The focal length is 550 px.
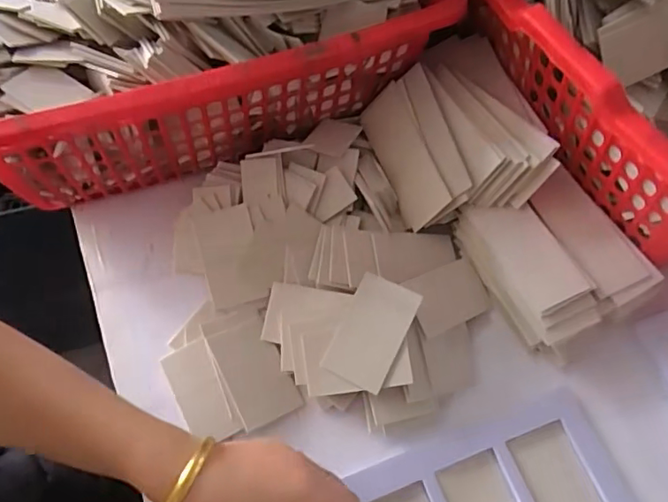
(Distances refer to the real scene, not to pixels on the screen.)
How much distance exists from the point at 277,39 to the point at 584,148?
28.9 cm

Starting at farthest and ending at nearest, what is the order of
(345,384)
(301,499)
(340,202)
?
(340,202) > (345,384) > (301,499)

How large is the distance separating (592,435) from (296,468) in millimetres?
267

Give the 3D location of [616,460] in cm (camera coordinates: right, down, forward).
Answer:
(23.8, 17.7, 46.7)

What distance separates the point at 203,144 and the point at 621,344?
423 millimetres

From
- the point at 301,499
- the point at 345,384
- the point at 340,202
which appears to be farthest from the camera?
the point at 340,202

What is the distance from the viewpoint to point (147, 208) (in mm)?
562

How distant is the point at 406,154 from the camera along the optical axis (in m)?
0.564

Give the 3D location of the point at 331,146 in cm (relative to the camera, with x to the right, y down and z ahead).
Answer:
(-0.2, -10.2, 53.9)

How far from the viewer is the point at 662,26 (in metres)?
0.495

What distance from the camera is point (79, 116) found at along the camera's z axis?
15.93 inches

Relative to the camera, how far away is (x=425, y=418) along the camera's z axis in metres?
0.463

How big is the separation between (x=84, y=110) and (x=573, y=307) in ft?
1.372

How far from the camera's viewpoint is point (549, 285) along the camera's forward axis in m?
0.468

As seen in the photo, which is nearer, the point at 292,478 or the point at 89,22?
the point at 292,478

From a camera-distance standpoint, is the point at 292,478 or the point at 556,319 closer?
the point at 292,478

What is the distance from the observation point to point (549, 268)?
1.556ft

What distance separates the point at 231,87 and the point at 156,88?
0.057 m

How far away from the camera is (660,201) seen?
444 mm

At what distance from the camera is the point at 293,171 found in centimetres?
52.4

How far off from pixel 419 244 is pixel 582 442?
8.54 inches

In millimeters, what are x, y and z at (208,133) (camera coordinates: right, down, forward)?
(-116, -108, 513)
